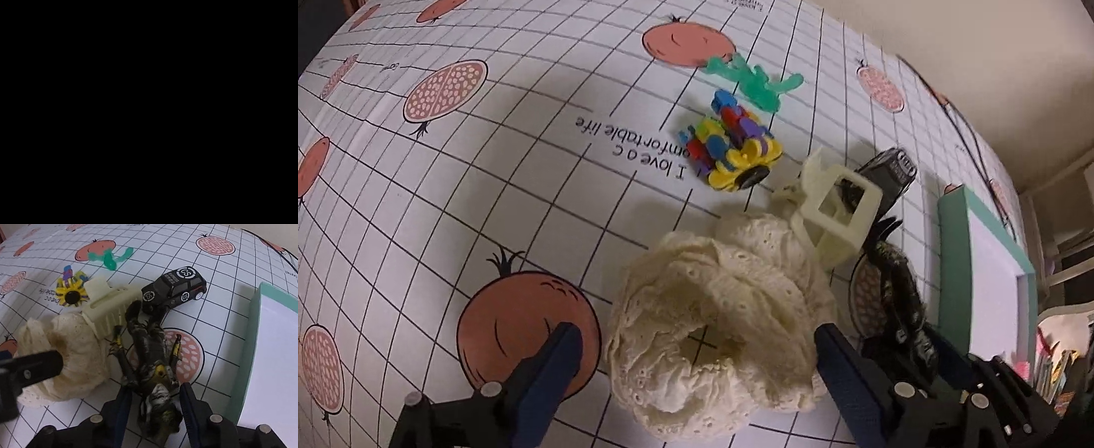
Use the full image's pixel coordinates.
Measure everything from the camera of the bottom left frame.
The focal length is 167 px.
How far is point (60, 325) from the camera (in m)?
0.13
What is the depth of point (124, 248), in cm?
22.6
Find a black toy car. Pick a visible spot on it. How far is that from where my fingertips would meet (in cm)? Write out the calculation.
Where the fingertips would meet: pixel (155, 390), depth ≈ 12.9 cm
Black toy car: pixel (174, 288), depth ≈ 14.5 cm
Ahead = object depth - fingertip depth = 14.5 - 12.9 = 1.6 cm
Right of the fingertips ≈ 1.7 cm
Down from the fingertips ≈ -8.7 cm
Distance = √(ahead² + right² + down²) = √(1.6² + 1.7² + (-8.7)²) = 9.0 cm
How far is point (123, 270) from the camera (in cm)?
19.9
